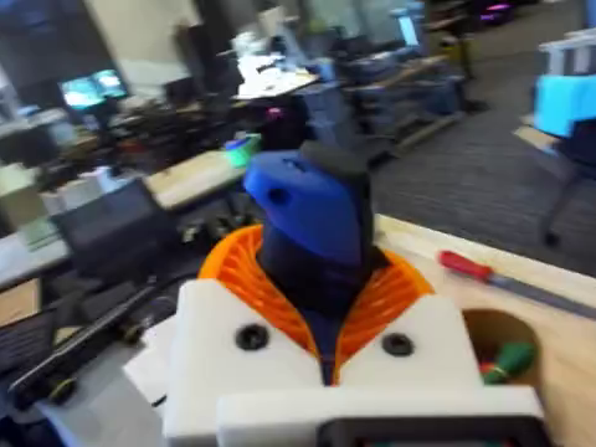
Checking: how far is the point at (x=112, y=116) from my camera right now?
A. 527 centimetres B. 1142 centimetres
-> A
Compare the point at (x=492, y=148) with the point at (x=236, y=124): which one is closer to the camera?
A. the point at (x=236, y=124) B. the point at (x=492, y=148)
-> B
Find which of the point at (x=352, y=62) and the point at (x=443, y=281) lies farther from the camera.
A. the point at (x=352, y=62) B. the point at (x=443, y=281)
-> A
